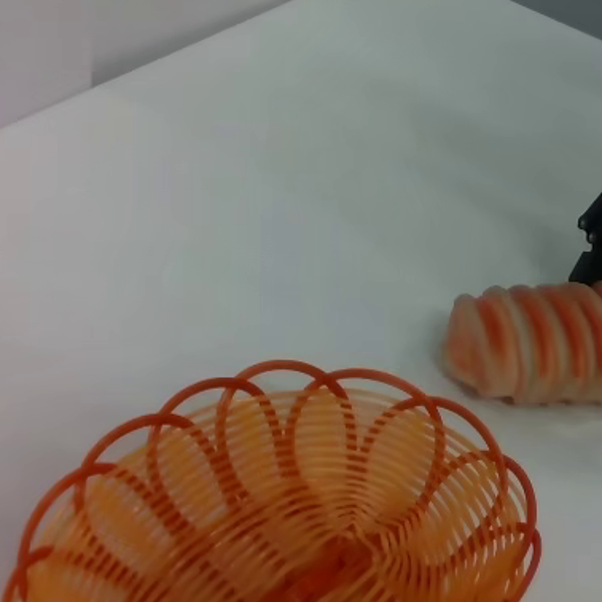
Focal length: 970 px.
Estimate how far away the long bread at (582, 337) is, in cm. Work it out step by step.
True span ≈ 5.3 cm
Endpoints: (579, 283), (586, 404)
Apparent span = sqrt((586 - 579)^2 + (404 - 283)^2) = 121 px
Distance = focal length * true span / apparent span = 970 * 5.3 / 121 = 42.5 cm
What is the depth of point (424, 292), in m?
0.468
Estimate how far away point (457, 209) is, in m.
0.532
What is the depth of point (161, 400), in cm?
37.5
